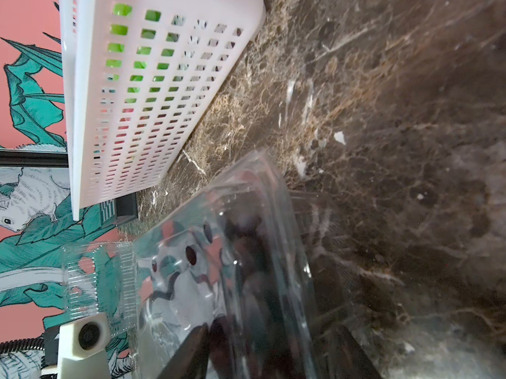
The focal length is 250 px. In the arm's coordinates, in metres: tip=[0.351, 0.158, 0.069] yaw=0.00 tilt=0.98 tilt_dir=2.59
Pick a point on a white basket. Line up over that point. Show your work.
White basket: pixel (159, 52)
Where the gripper would land: (267, 337)
Gap right in the picture ≈ -0.081 m
Gap up in the picture ≈ 0.127 m
Picture right, in the arm's axes = (cos(yaw), sin(yaw)) = (cos(0.00), sin(0.00)) = (1.000, 0.000)
Picture up, in the arm's axes = (-sin(yaw), cos(yaw)) = (0.000, 1.000)
Move = gap right × picture right + gap up × picture up = -0.081 × (1.000, 0.000) + 0.127 × (0.000, 1.000) = (-0.081, 0.127) m
Target = tip + move = (0.351, 0.158) + (-0.081, 0.127) = (0.270, 0.285) m
Length of the move = √((-0.081)² + 0.127²) = 0.151 m
Lined up before the move (within 0.02 m)? 0.151 ≥ 0.02, so no
